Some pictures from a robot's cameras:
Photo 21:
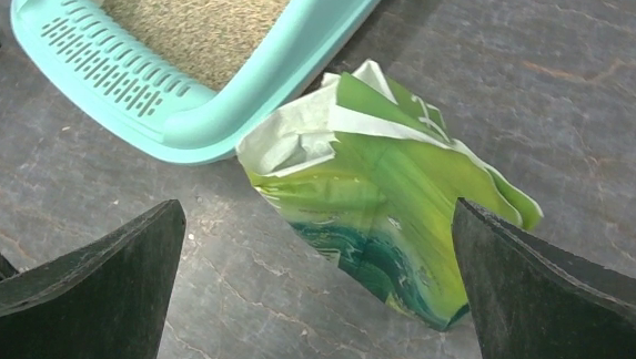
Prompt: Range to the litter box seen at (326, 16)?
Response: About 443 mm

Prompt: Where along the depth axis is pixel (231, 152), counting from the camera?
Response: About 450 mm

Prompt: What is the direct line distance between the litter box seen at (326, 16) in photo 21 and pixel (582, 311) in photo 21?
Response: About 408 mm

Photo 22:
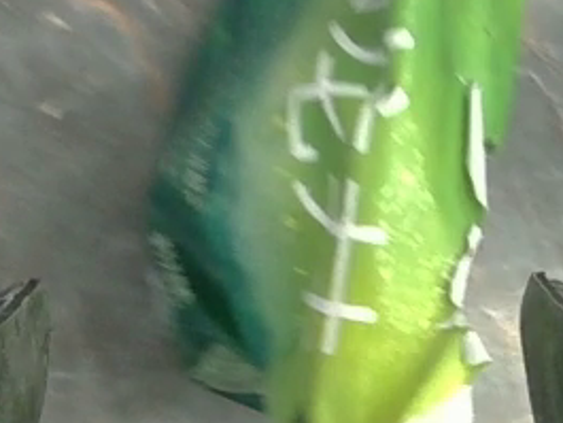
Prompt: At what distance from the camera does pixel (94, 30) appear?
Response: About 446 mm

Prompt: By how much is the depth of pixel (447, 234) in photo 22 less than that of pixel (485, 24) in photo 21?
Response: 333 mm

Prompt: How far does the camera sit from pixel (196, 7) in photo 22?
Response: About 449 mm

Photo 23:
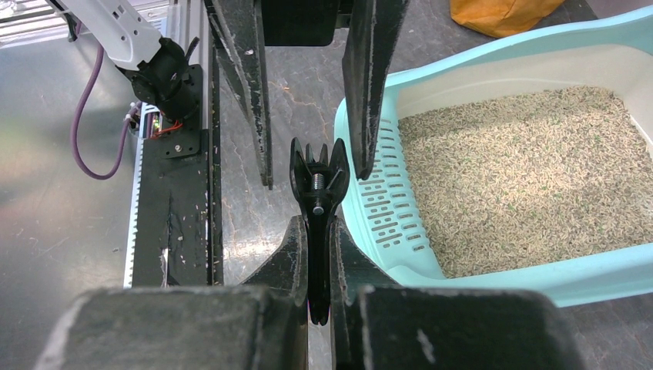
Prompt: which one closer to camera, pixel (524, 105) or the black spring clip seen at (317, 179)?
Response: The black spring clip seen at (317, 179)

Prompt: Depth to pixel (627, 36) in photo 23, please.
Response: About 422 mm

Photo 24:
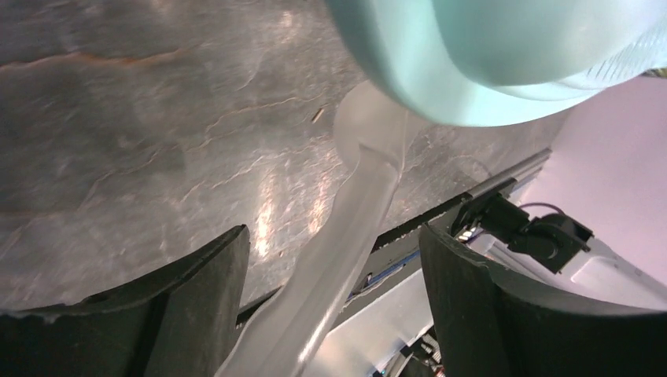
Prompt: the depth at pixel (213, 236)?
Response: About 192 mm

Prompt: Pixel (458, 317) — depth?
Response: About 102 mm

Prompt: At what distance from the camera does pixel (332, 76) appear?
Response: About 183 mm

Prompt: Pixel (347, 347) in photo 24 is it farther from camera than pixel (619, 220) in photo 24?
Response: No

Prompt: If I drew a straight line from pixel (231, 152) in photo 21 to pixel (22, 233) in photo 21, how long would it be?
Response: About 285 mm

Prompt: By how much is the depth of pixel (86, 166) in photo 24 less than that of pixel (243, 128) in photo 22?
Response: 149 mm

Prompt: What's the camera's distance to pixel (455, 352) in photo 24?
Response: About 104 mm

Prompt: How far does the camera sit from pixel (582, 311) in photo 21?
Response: About 76 mm

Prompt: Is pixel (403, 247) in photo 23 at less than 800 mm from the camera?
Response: Yes

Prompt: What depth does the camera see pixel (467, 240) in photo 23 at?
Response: About 455 mm

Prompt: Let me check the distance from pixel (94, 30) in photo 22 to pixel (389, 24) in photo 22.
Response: About 256 mm

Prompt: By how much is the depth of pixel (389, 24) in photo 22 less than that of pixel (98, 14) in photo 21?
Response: 273 mm

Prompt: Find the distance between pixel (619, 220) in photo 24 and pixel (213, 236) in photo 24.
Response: About 838 mm

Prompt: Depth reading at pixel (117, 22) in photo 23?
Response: About 405 mm

